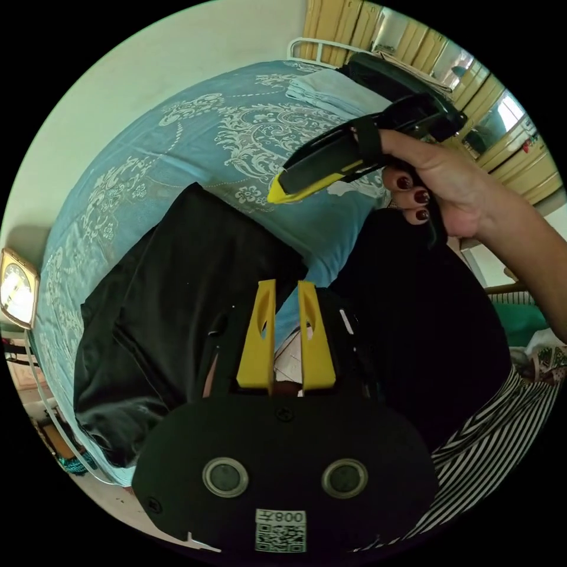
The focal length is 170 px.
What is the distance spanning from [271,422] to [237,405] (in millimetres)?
13

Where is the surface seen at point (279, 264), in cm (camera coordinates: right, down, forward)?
(-0.8, -2.8, 18.4)

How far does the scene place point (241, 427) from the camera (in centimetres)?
4.2

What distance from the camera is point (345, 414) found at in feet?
0.150

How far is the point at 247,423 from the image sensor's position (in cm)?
4.4

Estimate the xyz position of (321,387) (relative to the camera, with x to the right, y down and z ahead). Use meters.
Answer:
(0.015, 0.041, 0.061)

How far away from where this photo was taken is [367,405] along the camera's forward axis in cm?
4.8

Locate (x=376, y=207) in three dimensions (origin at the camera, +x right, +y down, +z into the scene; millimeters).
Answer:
(165, -150, 256)

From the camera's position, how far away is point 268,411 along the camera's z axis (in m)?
0.047

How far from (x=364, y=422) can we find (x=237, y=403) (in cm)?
4.5

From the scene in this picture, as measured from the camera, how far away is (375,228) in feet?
0.768

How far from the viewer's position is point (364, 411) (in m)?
0.046

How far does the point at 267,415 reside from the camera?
4.6cm

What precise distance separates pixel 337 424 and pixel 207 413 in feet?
0.148

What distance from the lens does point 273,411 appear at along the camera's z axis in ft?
0.156
